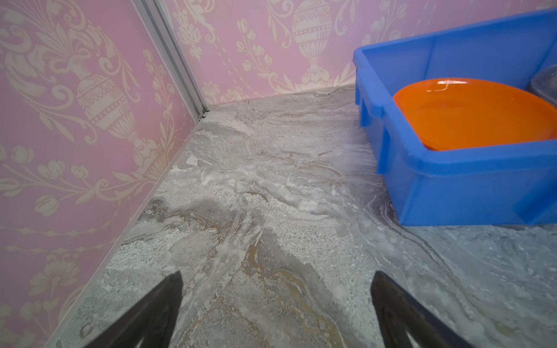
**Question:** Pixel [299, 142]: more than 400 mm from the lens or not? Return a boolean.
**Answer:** false

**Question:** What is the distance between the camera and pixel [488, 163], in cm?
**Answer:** 11.8 cm

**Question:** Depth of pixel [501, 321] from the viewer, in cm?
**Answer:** 14.0 cm

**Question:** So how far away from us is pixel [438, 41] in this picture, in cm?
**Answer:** 27.0 cm

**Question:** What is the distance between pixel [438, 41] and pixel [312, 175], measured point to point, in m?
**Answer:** 0.247 m

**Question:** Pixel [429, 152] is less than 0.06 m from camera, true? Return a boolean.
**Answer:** false

